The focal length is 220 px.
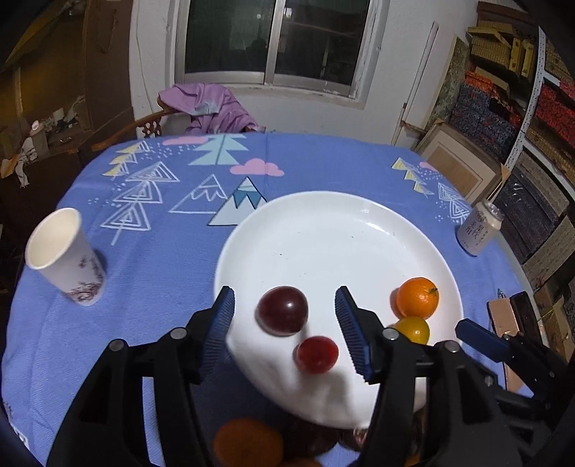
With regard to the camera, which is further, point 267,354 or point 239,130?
point 239,130

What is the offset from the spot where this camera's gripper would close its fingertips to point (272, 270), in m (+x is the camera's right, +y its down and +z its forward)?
(-0.011, -0.002, 0.086)

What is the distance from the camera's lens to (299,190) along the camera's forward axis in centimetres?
33.1

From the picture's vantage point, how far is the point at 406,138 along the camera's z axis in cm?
125.9

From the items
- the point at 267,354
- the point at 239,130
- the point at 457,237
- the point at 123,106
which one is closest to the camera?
the point at 267,354

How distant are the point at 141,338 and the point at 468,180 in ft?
4.647

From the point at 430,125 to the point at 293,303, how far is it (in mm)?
1622

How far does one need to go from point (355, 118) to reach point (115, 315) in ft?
4.727

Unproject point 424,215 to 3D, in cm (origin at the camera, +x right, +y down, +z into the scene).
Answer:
(25.3, -3.8, 34.1)

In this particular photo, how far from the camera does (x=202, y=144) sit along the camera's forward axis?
385mm

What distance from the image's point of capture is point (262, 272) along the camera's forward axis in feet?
0.689

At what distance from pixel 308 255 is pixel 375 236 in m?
0.098

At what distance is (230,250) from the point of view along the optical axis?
19.2cm

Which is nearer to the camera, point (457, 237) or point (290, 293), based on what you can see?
point (290, 293)

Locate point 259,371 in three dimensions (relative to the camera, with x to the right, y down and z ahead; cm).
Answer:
(-1.6, 9.1, 12.9)

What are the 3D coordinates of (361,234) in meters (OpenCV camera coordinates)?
(0.098, -0.003, 0.268)

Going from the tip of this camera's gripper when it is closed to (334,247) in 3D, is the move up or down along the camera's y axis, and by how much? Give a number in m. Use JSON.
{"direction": "up", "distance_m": 0.022}

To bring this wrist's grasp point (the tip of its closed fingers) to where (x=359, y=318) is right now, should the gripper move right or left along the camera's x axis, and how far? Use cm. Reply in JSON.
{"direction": "right", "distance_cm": 3.3}

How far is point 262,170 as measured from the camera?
35.0 centimetres

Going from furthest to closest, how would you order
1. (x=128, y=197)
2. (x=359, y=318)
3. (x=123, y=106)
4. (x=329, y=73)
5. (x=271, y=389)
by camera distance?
(x=329, y=73) > (x=123, y=106) > (x=128, y=197) > (x=271, y=389) > (x=359, y=318)

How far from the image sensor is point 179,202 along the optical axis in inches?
10.93

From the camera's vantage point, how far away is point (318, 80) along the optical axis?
1.088 metres

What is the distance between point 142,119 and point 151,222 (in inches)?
32.42

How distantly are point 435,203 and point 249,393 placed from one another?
17.95 inches

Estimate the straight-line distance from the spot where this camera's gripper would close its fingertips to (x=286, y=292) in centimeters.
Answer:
2.7

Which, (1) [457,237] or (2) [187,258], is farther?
(1) [457,237]

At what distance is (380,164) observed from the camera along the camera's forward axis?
44.0 cm
